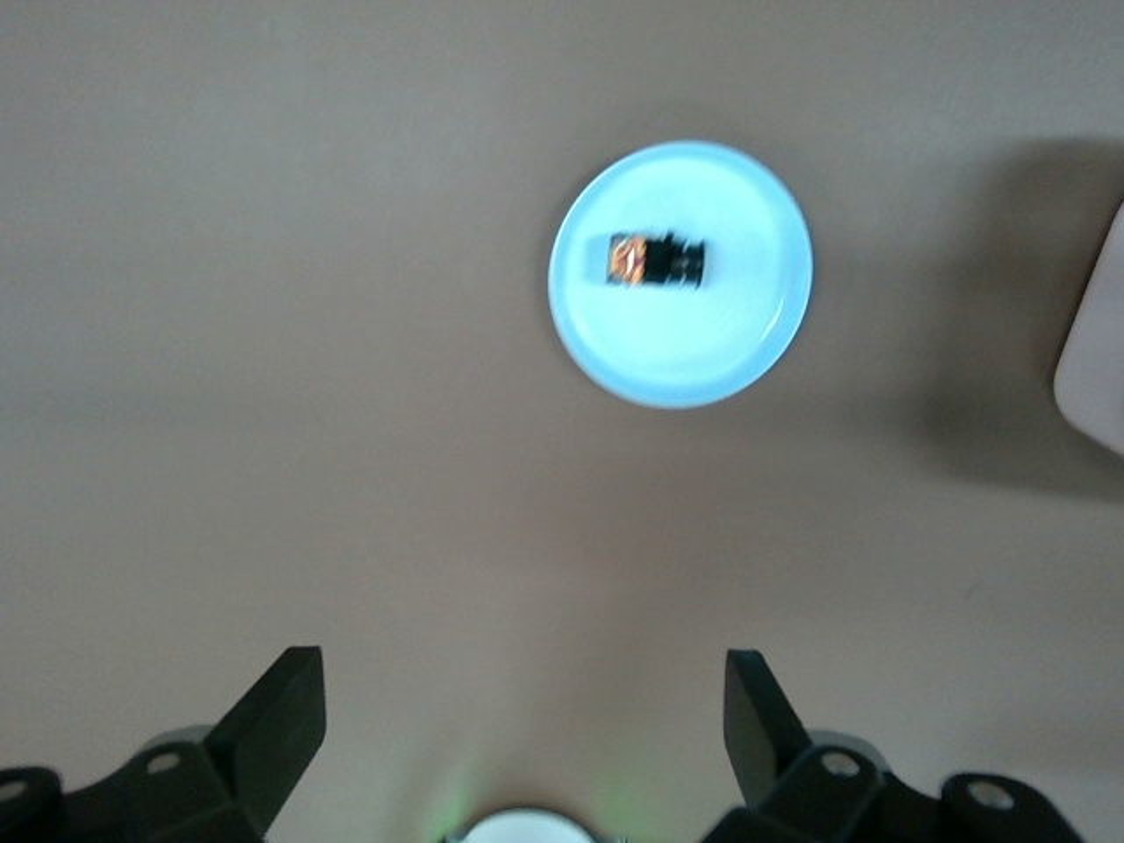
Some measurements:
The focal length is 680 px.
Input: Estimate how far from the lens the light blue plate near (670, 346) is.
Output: About 517 mm.
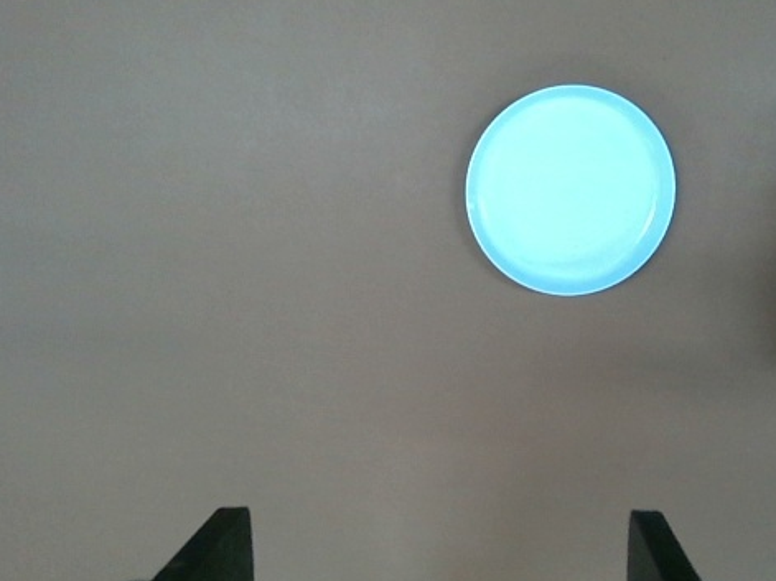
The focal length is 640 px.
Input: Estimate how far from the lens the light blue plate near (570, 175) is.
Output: About 579 mm.
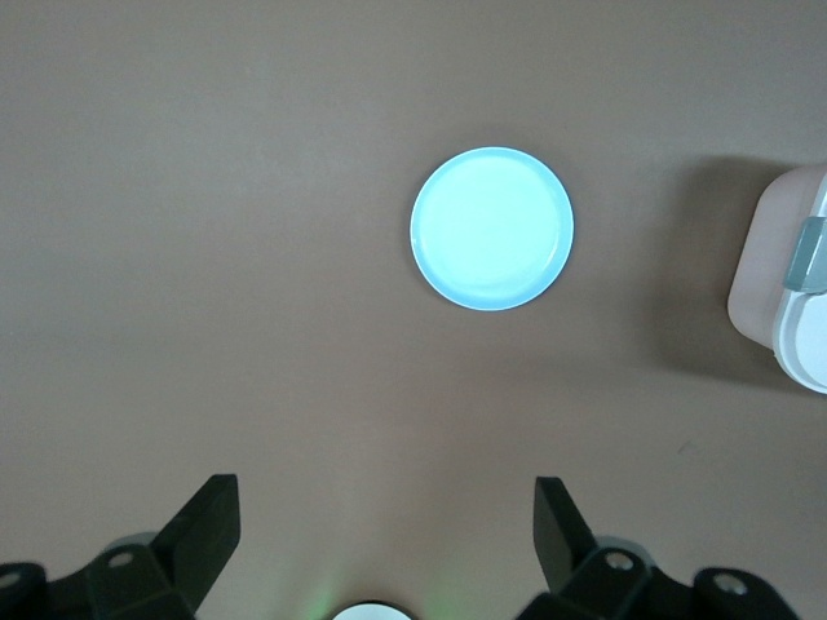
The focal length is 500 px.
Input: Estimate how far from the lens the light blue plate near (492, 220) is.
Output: About 585 mm.
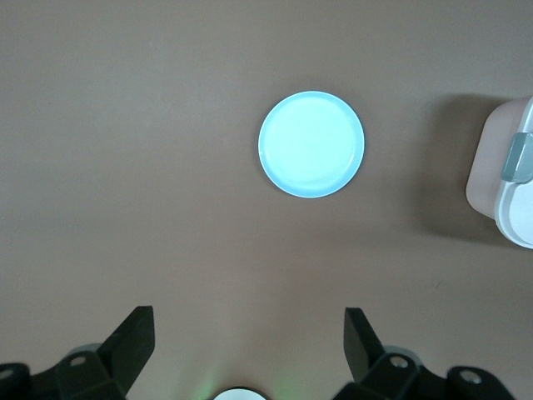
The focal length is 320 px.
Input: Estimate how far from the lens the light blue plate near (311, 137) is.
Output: About 579 mm.
